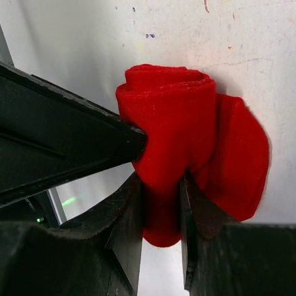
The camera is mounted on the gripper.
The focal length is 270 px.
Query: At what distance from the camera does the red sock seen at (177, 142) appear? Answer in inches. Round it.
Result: 5
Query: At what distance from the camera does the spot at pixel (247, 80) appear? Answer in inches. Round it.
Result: 4
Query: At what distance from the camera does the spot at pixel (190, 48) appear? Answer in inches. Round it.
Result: 5
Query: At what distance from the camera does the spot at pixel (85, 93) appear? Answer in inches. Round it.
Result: 8
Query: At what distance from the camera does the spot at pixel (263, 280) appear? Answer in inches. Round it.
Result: 1
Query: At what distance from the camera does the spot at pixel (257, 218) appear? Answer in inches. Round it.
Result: 5
